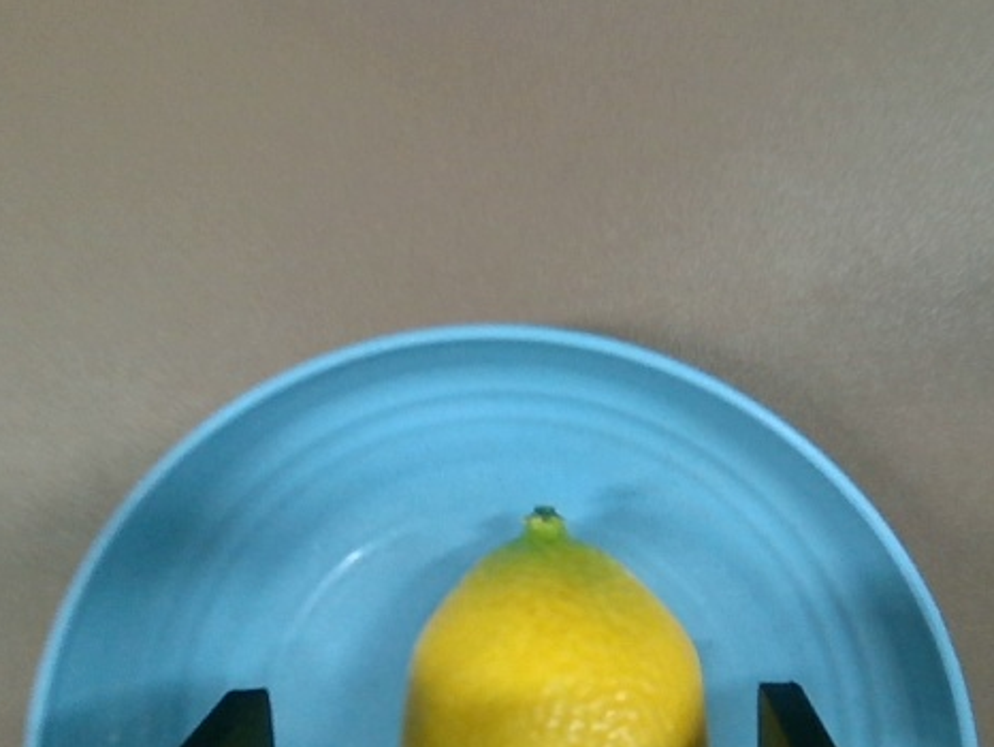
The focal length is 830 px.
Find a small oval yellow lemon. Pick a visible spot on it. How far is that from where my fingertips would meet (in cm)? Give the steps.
Where the fingertips would meet: pixel (518, 696), depth: about 16.4 cm
Small oval yellow lemon: pixel (557, 724), depth: about 13.4 cm
Ahead = object depth - fingertip depth = 13.4 - 16.4 = -3.0 cm
Right of the fingertips: about 0.8 cm
Down from the fingertips: about -0.6 cm
Distance = sqrt(ahead^2 + right^2 + down^2) = sqrt((-3.0)^2 + 0.8^2 + (-0.6)^2) = 3.2 cm
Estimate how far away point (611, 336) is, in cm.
19.3
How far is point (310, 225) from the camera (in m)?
0.20
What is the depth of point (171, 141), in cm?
19.7
